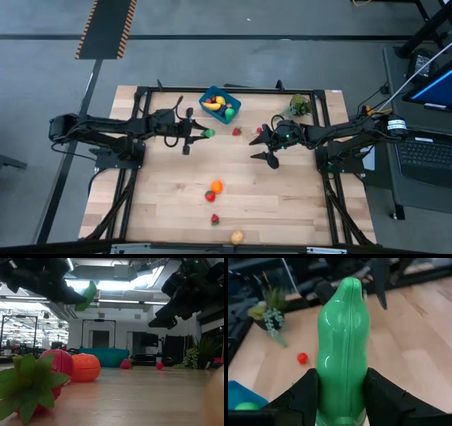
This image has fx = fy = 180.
Input: Where along the depth axis is the green toy vegetable near (x=343, y=349), counting from the camera (centimetres)?
Output: I'd estimate 9.0 cm.
Input: Can you tell if point (x=426, y=381) is more than 20 cm away from the camera? True or false?
Output: True
Input: Tell me the distance from the viewpoint to point (x=235, y=330). Use centimetres.
Output: 232.8 cm.
Input: Let me know the depth of point (x=274, y=383). Use centimetres.
Output: Approximately 36.6 cm.
